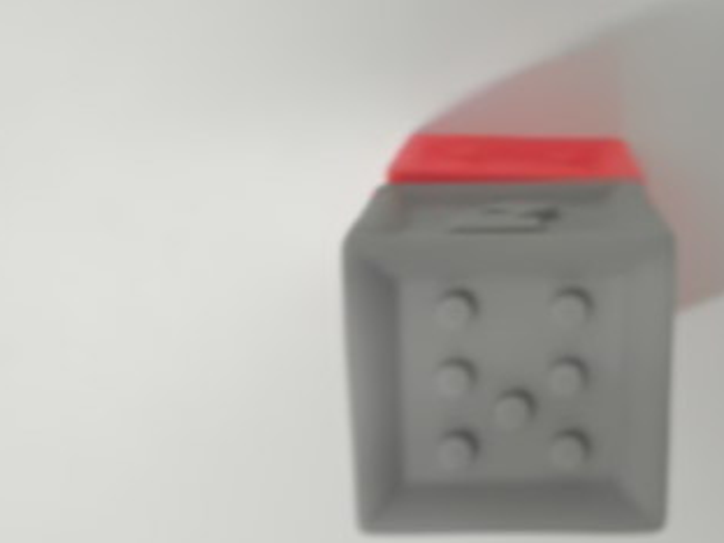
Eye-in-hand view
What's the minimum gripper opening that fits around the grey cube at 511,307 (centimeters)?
About 5.5 centimeters.
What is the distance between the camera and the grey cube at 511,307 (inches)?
About 7.9 inches.
